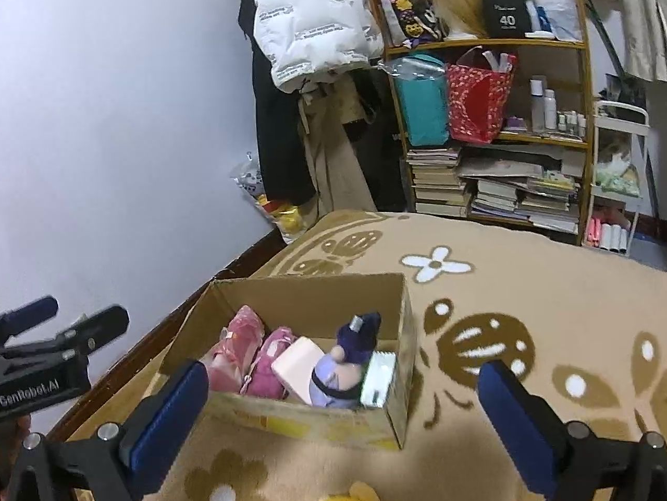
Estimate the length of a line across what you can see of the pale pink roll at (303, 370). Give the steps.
Physical size: about 5.4 cm
Endpoints: (286, 388), (324, 352)
Size in pixels = sqrt((324 - 286)^2 + (388 - 352)^2) = 52 px
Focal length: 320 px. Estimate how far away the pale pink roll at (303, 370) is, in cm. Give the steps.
Depth = focal length * physical size / size in pixels = 320 * 5.4 / 52 = 33.2 cm
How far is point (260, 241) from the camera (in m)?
1.45
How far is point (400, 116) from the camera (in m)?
1.05
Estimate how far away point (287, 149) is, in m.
1.09
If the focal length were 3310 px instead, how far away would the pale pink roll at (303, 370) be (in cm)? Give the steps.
Depth = focal length * physical size / size in pixels = 3310 * 5.4 / 52 = 343.7 cm
